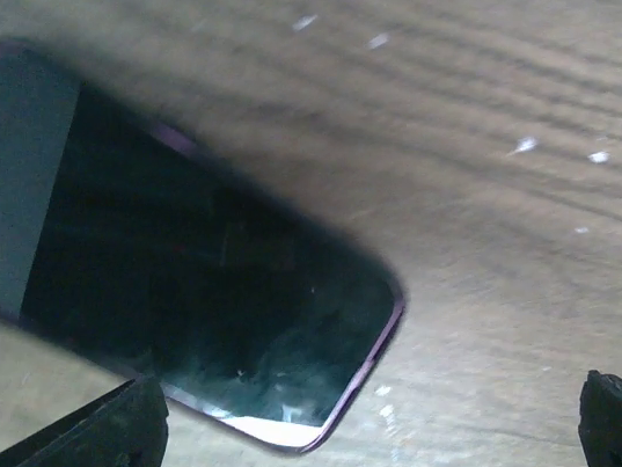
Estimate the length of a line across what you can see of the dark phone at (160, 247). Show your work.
Actual size ≈ 7.9 cm
Endpoints: (94, 362), (212, 158)
Apparent size = sqrt((212 - 94)^2 + (362 - 158)^2) = 236 px
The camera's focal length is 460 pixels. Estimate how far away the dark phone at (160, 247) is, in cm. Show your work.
Distance from the camera = focal length * actual size / apparent size = 460 * 7.9 / 236 = 15.4 cm
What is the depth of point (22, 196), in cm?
14.2
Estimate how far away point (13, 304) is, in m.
0.144
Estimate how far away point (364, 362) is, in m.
0.169
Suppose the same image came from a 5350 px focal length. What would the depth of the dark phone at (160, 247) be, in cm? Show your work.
Distance from the camera = focal length * actual size / apparent size = 5350 * 7.9 / 236 = 179.1 cm
